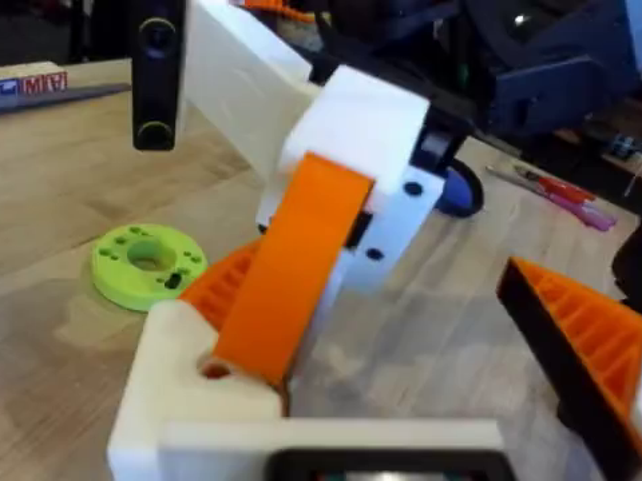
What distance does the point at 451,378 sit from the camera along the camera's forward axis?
403 millimetres

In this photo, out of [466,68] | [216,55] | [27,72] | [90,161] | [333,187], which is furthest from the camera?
[27,72]

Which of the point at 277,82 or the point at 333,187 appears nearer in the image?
the point at 333,187

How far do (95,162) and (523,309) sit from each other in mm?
452

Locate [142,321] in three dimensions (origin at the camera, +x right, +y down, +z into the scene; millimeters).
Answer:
(-130, 59, 343)

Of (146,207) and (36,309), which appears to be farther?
(146,207)

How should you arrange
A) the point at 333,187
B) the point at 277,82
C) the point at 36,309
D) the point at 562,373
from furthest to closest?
1. the point at 36,309
2. the point at 277,82
3. the point at 562,373
4. the point at 333,187

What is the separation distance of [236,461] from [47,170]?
16.83 inches

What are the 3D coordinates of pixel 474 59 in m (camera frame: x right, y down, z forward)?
(0.078, -0.093, 0.258)

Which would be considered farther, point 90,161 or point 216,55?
point 90,161

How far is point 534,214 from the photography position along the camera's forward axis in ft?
2.406

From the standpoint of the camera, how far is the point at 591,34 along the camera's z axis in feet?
0.808

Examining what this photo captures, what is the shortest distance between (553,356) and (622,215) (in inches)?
32.34

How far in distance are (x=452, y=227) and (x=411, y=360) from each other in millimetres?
257

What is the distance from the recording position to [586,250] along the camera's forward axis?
68.5cm

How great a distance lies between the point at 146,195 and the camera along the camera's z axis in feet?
1.530

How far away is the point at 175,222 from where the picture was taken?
0.449m

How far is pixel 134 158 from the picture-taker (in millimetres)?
513

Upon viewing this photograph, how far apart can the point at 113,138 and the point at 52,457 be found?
376 millimetres

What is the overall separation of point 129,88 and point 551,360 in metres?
0.643

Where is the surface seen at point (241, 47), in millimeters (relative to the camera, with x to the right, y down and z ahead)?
(-36, -86, 216)

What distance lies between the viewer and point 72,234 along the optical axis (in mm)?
390

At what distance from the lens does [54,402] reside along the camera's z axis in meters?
0.274
